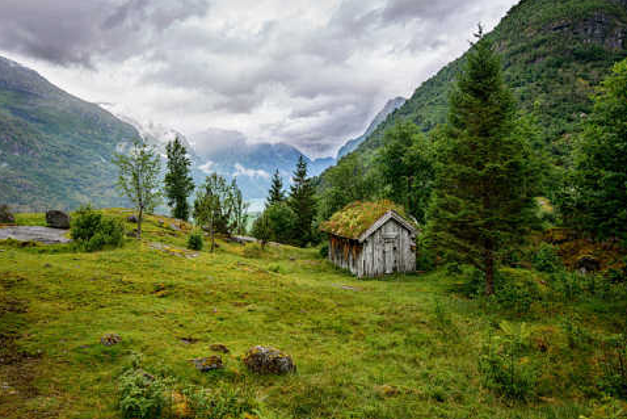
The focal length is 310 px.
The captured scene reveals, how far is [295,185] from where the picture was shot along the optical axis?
64.7 meters

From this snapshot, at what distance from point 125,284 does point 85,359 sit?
22.8 feet

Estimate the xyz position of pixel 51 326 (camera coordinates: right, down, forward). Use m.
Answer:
(-7.33, 3.23, 8.27)

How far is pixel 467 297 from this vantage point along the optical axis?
20157 mm

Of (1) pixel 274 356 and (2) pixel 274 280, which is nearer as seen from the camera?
(1) pixel 274 356

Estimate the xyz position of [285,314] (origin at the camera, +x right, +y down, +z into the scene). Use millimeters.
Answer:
(-1329, 4394, 13714)

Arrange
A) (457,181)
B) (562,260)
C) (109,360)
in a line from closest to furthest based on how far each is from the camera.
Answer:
1. (109,360)
2. (457,181)
3. (562,260)

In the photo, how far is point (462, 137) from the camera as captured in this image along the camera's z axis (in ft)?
58.4

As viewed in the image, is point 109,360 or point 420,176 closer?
point 109,360

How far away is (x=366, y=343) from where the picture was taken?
475 inches

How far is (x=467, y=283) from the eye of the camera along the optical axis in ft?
72.1

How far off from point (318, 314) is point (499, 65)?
16551 mm

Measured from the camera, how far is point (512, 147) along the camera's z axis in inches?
673

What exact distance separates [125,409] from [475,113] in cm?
1966

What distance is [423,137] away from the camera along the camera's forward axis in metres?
39.8

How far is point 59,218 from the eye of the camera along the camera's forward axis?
1238 inches

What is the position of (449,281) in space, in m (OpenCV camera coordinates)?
(9.60, 5.06, 24.54)

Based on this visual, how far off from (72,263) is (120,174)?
48.4ft

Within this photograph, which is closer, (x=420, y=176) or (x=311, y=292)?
(x=311, y=292)

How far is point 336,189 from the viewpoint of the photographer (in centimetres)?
5113

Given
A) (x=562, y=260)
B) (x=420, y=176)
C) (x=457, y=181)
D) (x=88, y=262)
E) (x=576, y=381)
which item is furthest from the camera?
(x=420, y=176)

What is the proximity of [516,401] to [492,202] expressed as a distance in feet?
39.0

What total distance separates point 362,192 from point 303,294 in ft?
118
